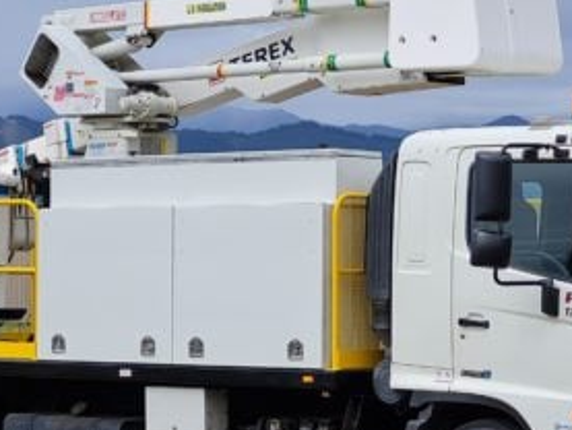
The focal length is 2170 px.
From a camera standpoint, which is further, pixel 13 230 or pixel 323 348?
pixel 13 230

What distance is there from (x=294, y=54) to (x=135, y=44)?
180cm

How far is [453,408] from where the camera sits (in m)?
14.1

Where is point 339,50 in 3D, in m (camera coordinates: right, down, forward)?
(0.40, -1.22, 16.13)

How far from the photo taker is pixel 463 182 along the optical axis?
13908 mm

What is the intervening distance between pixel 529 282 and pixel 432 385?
1036 millimetres

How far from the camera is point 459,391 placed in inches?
544

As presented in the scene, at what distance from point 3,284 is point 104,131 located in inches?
57.7

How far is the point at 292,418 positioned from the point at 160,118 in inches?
128

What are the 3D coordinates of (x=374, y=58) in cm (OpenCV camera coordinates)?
(64, -112, 1561)

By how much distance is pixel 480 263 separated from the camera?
13.3 metres

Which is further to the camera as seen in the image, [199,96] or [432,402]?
[199,96]

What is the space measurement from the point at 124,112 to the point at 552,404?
533cm

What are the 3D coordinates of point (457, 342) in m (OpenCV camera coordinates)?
(1.10, 0.81, 13.88)

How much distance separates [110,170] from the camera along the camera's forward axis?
1595 centimetres

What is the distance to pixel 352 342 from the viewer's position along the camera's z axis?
14540 mm

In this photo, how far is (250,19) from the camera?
54.8ft

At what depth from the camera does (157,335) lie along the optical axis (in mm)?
15468

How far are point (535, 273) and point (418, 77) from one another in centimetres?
231

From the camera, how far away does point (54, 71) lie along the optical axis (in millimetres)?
17867
